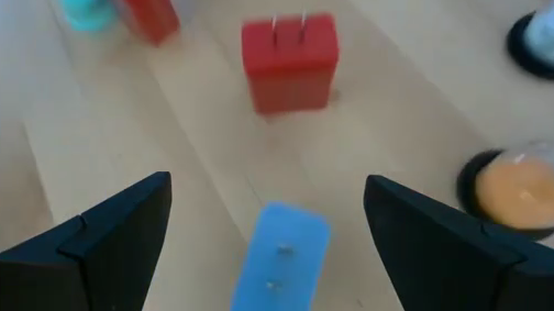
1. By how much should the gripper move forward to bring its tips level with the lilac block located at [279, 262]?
0.5 in
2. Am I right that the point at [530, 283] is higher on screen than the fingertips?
no
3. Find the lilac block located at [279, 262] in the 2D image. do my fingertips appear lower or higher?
higher
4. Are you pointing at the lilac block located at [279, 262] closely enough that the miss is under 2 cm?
no
